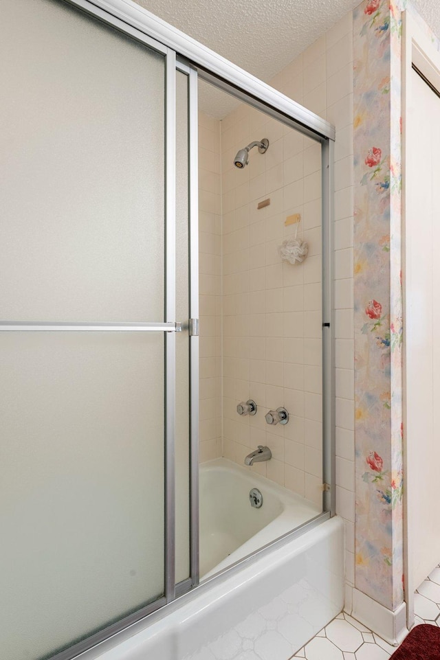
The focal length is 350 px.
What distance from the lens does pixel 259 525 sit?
1732 millimetres

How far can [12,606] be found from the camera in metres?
0.72

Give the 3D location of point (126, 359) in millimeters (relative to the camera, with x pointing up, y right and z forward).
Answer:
(-75, -239, 892)

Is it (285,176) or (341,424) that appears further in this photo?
(285,176)

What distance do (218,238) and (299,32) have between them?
1043 mm

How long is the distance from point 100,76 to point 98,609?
1288mm

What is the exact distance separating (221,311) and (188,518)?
1366 millimetres

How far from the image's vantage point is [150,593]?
920 millimetres

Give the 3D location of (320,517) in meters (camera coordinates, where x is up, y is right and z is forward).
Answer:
(-0.76, 0.41, 1.42)

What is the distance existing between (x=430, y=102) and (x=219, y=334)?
155 cm

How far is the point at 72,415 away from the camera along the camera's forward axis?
2.64 ft

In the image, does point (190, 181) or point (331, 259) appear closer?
point (190, 181)

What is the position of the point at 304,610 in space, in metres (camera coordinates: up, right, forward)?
(-1.00, 0.30, 1.25)

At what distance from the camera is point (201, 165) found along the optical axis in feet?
6.95

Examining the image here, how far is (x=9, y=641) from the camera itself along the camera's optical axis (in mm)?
718

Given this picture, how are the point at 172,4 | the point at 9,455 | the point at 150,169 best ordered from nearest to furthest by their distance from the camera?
the point at 9,455 < the point at 150,169 < the point at 172,4

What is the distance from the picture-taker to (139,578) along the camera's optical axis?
90 centimetres

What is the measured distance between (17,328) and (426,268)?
1556 mm

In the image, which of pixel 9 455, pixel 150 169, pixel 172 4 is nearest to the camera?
pixel 9 455

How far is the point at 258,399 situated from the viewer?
6.24ft

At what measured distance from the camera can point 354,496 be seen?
4.55 feet

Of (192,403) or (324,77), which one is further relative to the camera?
(324,77)

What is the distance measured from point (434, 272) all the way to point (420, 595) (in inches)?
54.1
